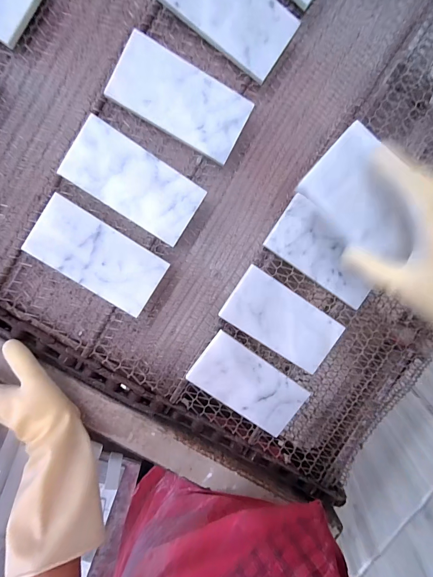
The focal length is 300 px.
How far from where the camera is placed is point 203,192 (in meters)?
0.352

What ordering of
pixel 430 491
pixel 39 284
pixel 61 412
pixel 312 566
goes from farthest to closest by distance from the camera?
pixel 430 491 → pixel 39 284 → pixel 61 412 → pixel 312 566

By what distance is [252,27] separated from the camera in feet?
1.109

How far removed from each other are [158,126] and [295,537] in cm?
42.3

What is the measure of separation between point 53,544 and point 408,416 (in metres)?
1.011

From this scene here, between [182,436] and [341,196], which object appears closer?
[341,196]

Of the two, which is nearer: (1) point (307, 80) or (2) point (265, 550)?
(2) point (265, 550)

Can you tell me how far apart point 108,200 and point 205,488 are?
395 mm

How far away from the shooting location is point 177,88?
1.115 feet

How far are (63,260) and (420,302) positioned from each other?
1.234 feet

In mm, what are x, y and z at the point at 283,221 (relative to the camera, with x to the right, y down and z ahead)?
(84, -84, 372)

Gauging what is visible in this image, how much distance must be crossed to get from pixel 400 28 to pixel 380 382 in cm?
47.0

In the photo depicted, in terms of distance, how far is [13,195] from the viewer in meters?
0.361

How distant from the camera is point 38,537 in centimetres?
27.7

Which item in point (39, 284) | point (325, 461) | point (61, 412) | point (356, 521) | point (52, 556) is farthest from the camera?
point (356, 521)

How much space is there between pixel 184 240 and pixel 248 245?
8.6 cm

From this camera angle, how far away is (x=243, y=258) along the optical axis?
0.396 metres

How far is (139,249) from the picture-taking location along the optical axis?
35.5 centimetres

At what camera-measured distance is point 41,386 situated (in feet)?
1.097

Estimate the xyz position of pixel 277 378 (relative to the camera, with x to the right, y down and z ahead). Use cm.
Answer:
(8.2, 12.0, 39.7)

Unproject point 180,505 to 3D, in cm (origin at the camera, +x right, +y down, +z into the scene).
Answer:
(-4.8, 28.7, 39.1)

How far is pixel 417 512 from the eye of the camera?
0.757m

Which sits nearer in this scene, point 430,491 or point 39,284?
point 39,284
